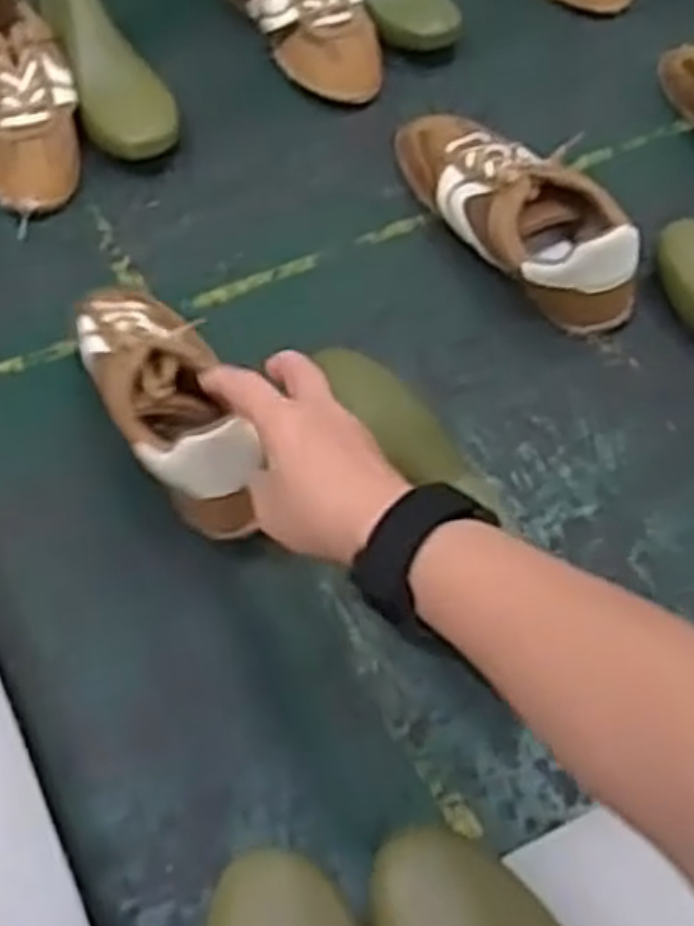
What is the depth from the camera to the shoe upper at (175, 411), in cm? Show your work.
Opposite edges: (111, 287), (238, 540)
Actual size parallel to the image plane ≈ 17.1 cm
Size in the image = √((238 − 111)² + (540 − 287)²) = 283 px
Focal length ≈ 1110 px
Distance from the camera = focal length × actual size ÷ size in the image = 1110 × 17.1 ÷ 283 = 67.1 cm
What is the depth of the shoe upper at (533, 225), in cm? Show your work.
Opposite edges: (412, 120), (633, 313)
Actual size parallel to the image plane ≈ 20.9 cm
Size in the image = √((633 − 412)² + (313 − 120)²) = 293 px
Distance from the camera = focal length × actual size ÷ size in the image = 1110 × 20.9 ÷ 293 = 79.2 cm
